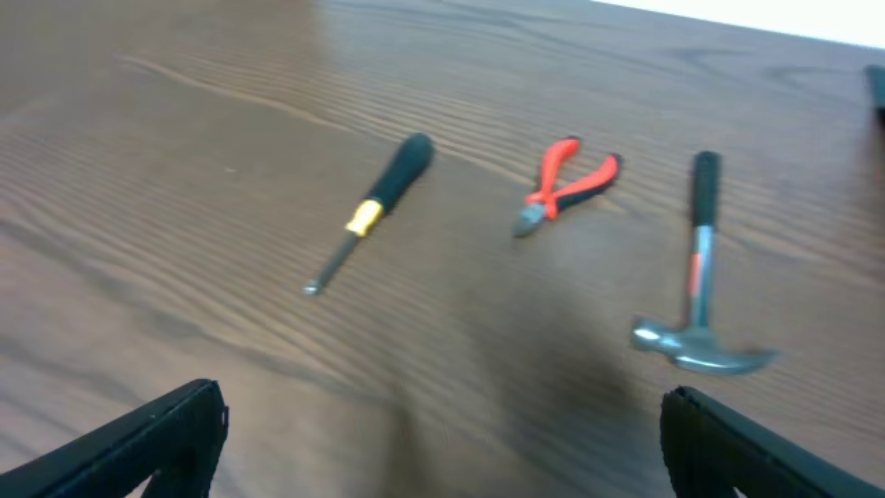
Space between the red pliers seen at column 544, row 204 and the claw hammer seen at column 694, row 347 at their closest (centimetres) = 4.7
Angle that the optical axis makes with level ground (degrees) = 50
